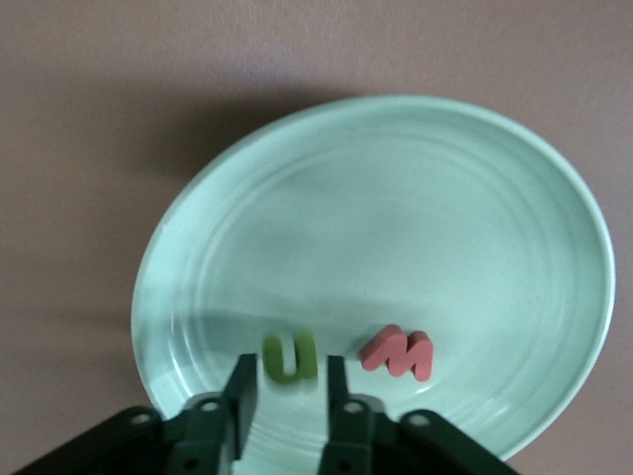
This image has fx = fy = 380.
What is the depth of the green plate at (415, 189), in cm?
14.7
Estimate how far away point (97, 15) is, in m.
0.133
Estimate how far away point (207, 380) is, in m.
0.180
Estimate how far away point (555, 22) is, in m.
0.142
